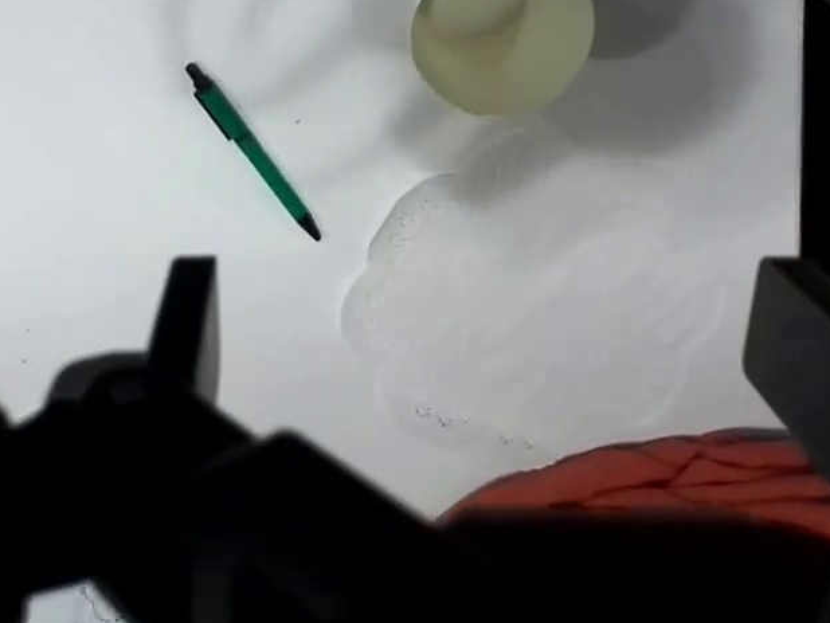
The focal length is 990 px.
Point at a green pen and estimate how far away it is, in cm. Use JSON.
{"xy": [207, 93], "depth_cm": 59.1}
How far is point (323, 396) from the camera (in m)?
0.69
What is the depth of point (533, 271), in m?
0.66
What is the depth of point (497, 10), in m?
0.58
